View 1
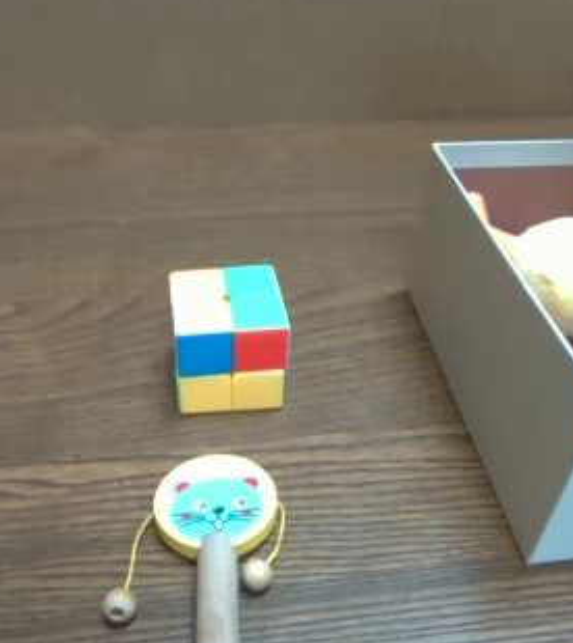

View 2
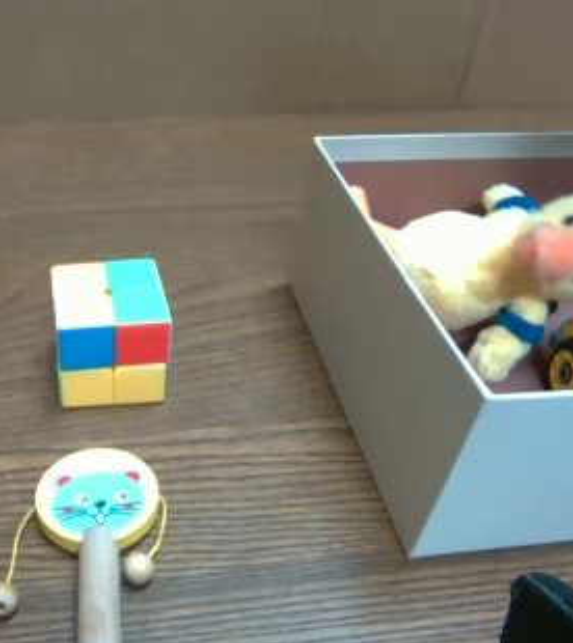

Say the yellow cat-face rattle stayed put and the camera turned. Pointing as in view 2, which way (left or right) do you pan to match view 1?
left
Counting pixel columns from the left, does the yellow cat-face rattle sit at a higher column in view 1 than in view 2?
yes
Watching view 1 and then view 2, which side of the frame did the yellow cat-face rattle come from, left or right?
right
